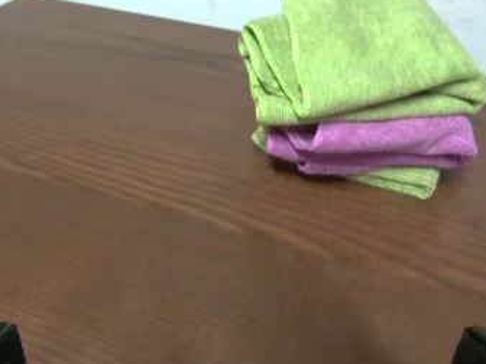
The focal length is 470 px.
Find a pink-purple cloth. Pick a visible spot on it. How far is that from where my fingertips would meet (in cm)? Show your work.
Where the fingertips would meet: at (229, 349), depth: about 9.5 cm
Pink-purple cloth: at (334, 148), depth: about 32.3 cm
Forward = object depth - fingertip depth = 32.3 - 9.5 = 22.8 cm
Right of the fingertips: about 7.0 cm
Down from the fingertips: about -5.8 cm
Total distance = sqrt(forward^2 + right^2 + down^2) = sqrt(22.8^2 + 7.0^2 + (-5.8)^2) = 24.5 cm
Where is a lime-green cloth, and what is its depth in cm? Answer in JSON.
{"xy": [411, 181], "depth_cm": 36.1}
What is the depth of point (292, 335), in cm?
27.0
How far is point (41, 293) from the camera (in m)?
0.285
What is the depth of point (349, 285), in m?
0.300
